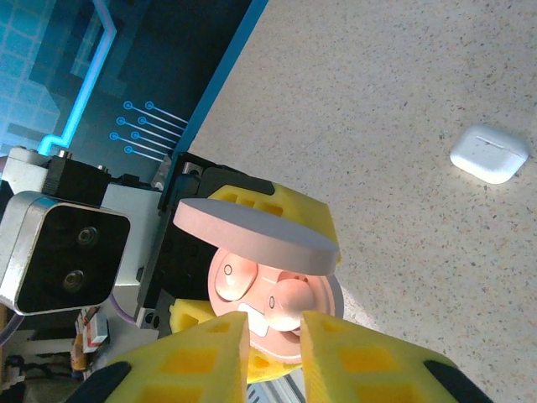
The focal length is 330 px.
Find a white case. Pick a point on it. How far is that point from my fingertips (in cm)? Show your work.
Where the fingertips would meet: pixel (274, 326), depth ≈ 9.3 cm
White case: pixel (489, 154), depth ≈ 29.8 cm
Forward = object depth - fingertip depth = 29.8 - 9.3 = 20.5 cm
Right of the fingertips ≈ 20.0 cm
Down from the fingertips ≈ -8.1 cm
Distance = √(forward² + right² + down²) = √(20.5² + 20.0² + (-8.1)²) = 29.8 cm
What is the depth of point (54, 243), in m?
0.119
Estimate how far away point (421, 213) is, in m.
0.350
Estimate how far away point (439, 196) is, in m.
0.341
